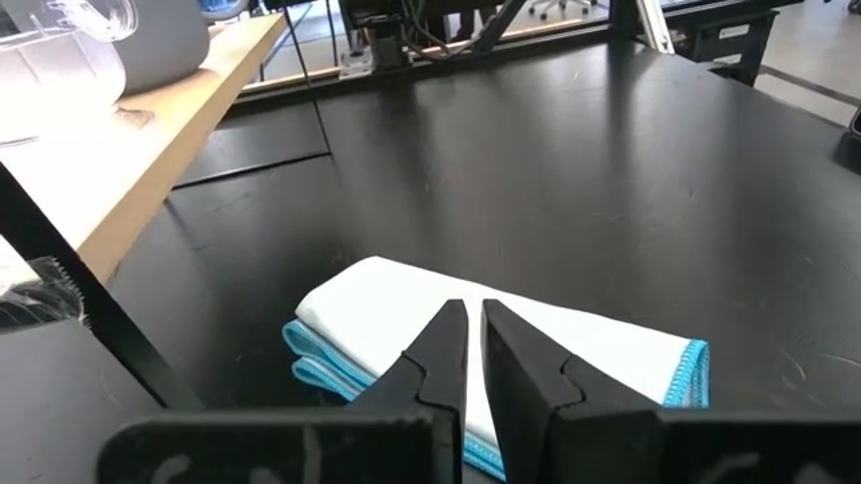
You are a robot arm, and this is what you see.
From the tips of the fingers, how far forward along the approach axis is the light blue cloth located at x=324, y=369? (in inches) 3.9 in.
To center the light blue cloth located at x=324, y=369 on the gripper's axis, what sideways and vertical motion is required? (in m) Left: 0.069 m, down: 0.085 m.
